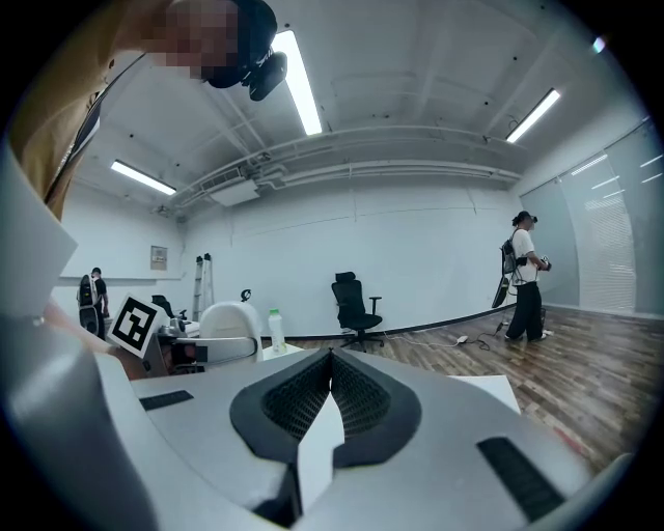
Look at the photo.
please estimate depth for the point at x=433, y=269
2.47m
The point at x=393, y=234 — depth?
2.59m
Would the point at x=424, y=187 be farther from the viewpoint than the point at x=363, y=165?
Yes
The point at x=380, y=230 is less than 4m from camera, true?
Yes
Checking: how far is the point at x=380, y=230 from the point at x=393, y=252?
0.44m
